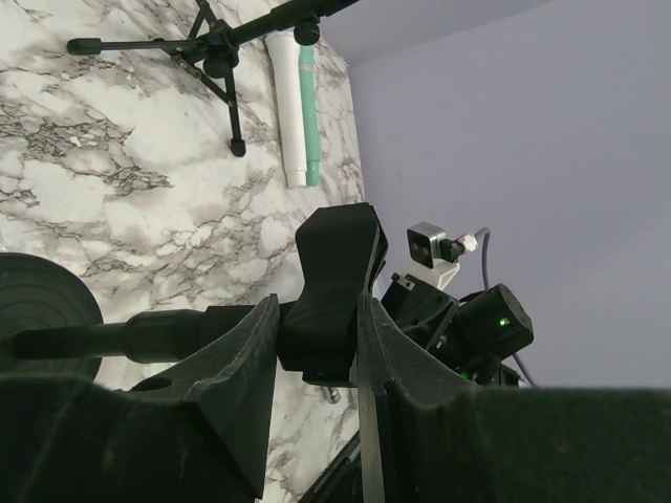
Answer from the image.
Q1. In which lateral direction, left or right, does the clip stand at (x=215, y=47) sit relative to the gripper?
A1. Going by the photo, left.

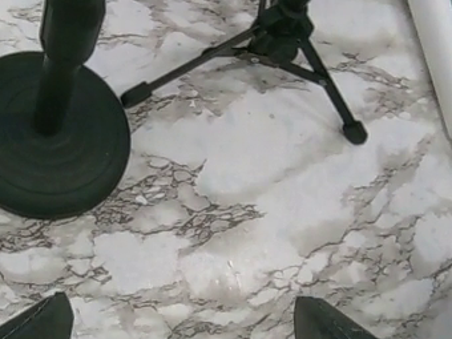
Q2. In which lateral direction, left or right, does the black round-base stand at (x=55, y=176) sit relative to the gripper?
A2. Going by the photo, left.

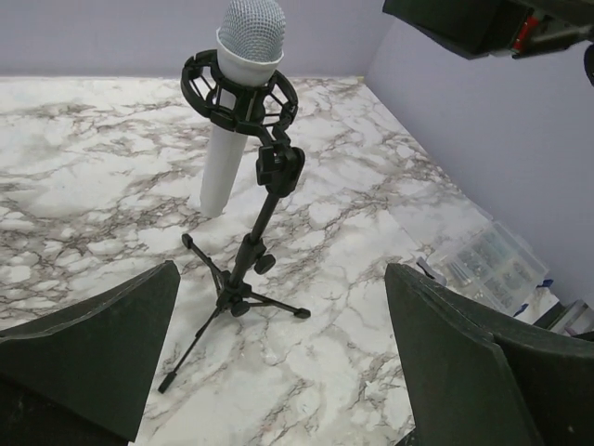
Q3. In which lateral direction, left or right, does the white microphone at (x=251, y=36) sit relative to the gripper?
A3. Going by the photo, left.

